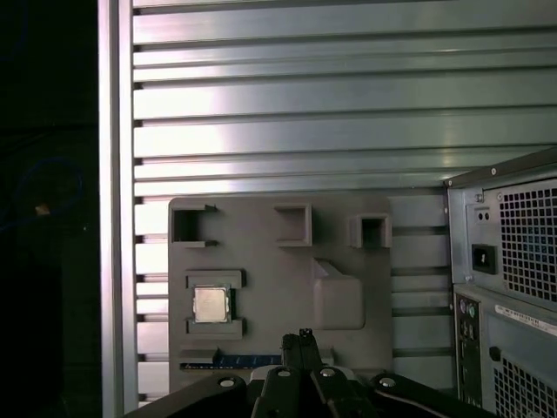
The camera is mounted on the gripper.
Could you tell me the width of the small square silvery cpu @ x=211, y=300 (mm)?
Roughly 35 mm.
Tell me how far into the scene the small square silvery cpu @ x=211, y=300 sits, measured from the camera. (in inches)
I'd say 12.8 in.
